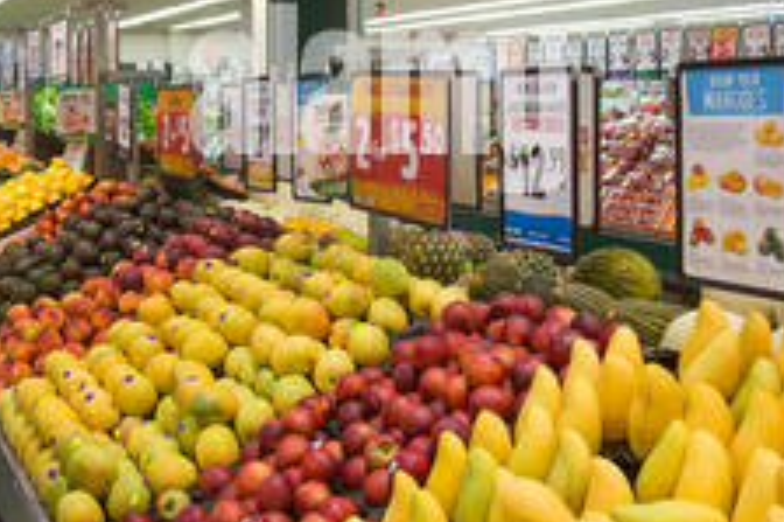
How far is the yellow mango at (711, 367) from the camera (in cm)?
208.8
